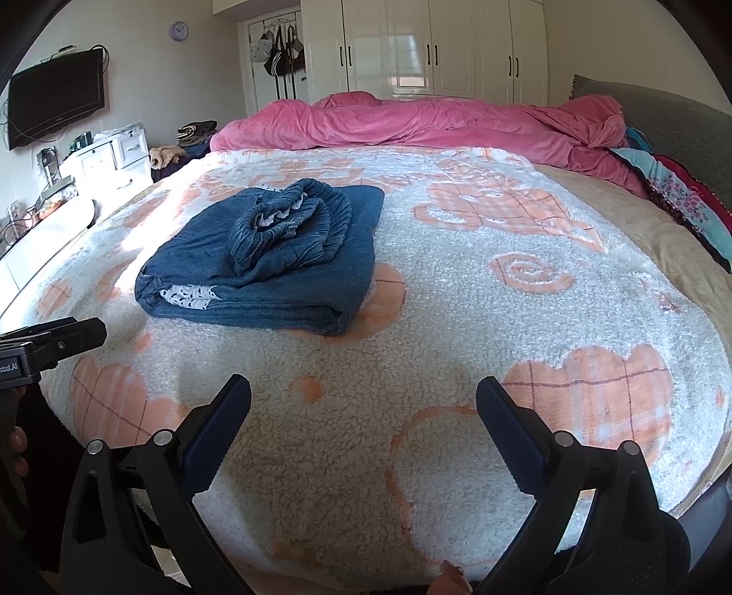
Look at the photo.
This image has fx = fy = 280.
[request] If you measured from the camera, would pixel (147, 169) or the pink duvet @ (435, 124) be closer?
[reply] The pink duvet @ (435, 124).
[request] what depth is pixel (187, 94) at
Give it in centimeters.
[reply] 166.1 cm.
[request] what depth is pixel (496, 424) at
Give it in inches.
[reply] 3.4 in.
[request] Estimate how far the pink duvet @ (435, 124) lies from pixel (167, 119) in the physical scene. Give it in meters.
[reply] 2.275 m.
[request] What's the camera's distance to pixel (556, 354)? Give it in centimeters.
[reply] 13.3 cm.
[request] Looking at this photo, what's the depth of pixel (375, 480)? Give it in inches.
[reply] 4.1 in.
